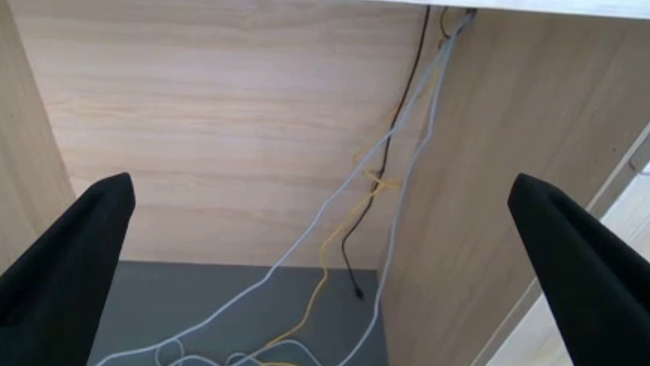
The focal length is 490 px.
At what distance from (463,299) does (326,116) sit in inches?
17.13

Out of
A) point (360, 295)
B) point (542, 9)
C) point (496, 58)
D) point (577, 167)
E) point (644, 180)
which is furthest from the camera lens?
point (360, 295)

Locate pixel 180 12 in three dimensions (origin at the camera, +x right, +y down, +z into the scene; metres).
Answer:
(-0.245, -0.288, 0.855)

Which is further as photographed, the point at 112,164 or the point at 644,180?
the point at 112,164

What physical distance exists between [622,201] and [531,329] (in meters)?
0.237

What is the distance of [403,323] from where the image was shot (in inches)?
42.82

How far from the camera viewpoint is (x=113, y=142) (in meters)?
1.033

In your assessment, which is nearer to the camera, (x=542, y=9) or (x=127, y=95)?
(x=542, y=9)

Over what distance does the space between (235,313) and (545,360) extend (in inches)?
29.41

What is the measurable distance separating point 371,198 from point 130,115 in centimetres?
54.9

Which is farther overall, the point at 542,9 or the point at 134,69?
the point at 134,69

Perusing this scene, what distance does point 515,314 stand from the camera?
2.103 feet

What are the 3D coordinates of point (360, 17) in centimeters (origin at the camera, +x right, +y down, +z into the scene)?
(5.9, -27.9, 87.3)

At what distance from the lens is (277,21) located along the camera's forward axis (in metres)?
0.873

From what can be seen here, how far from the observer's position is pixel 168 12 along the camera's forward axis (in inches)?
33.61

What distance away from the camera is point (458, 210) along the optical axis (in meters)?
0.830

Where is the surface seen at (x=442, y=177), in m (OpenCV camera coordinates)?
(0.207, -0.008, 0.908)

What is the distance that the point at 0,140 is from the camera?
31.20 inches

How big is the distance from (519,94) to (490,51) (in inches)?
4.87

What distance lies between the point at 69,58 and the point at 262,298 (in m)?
0.702

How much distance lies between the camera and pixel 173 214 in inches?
46.78

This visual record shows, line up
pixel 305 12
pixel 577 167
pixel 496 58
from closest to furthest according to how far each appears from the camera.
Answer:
pixel 577 167 < pixel 496 58 < pixel 305 12

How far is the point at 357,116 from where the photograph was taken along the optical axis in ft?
3.323
